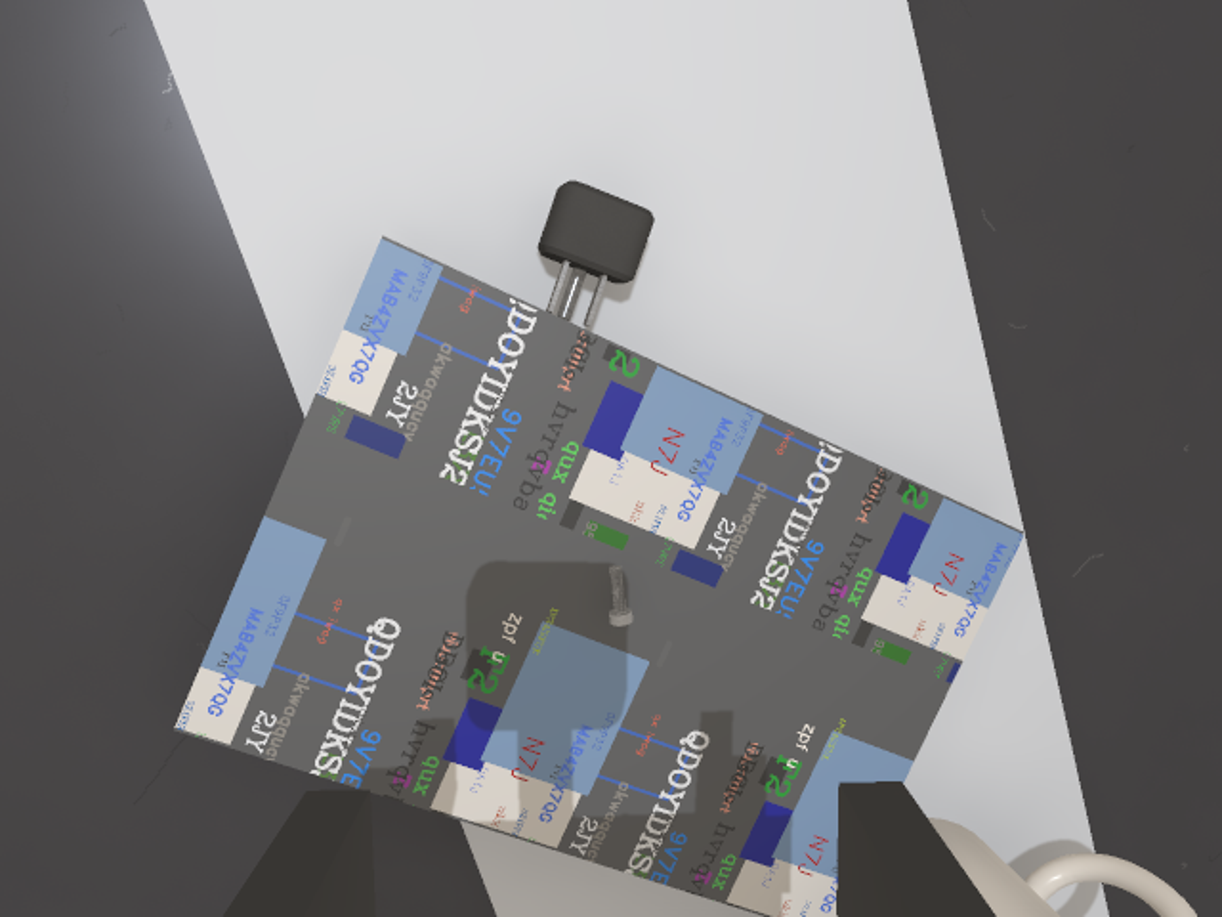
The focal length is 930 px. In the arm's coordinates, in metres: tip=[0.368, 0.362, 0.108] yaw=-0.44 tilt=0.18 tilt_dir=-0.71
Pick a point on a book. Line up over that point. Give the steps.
Book: pixel (497, 598)
Going straight down, the gripper lands at: (518, 571)
Error right in the picture ≈ -0.008 m
Error up in the picture ≈ -0.009 m
Picture right, in the arm's axes = (cos(yaw), sin(yaw)) = (cos(-0.44), sin(-0.44)) = (0.905, -0.426)
Picture up, in the arm's axes = (-sin(yaw), cos(yaw)) = (0.426, 0.905)
Move = error right * picture right + error up * picture up = -0.008 * (0.905, -0.426) + (-0.009) * (0.426, 0.905) = (-0.011, -0.005) m
Goal = tip + move = (0.368, 0.362) + (-0.011, -0.005) = (0.357, 0.357) m
Distance to move = sqrt((-0.011)^2 + (-0.005)^2) = 0.012 m
Already lined up (within 0.02 m)? 0.012 < 0.02, so yes
